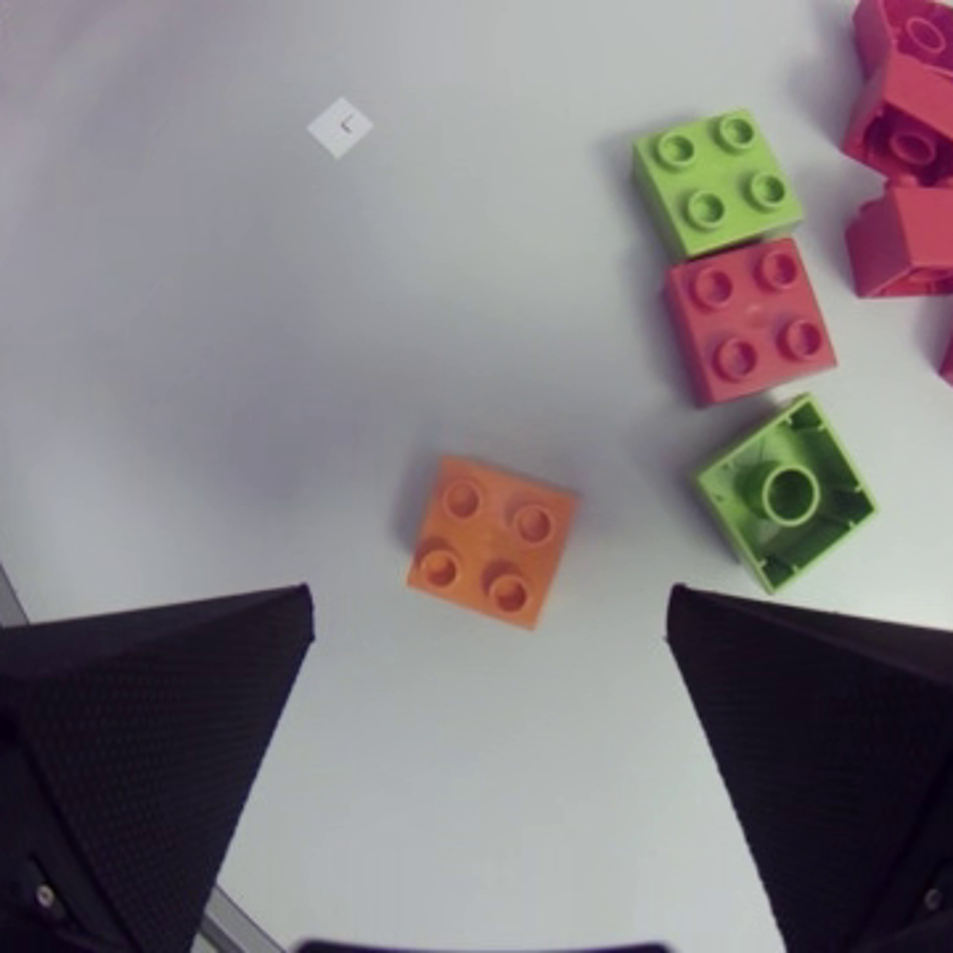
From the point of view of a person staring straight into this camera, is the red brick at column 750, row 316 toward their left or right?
left

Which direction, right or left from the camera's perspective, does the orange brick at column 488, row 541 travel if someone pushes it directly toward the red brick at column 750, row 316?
right

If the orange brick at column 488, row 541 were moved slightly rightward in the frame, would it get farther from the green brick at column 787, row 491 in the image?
no

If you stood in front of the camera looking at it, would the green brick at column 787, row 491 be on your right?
no

